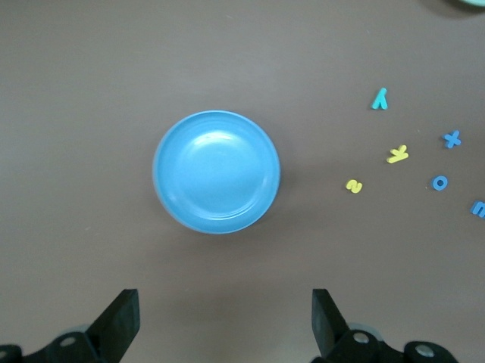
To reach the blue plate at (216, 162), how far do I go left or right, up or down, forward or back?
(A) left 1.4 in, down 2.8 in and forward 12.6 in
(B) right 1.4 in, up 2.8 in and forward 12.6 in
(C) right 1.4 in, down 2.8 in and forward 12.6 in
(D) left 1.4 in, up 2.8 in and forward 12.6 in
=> D
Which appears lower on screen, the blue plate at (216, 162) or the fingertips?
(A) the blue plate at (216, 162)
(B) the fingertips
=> B
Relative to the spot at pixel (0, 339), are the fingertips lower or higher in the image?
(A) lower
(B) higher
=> B
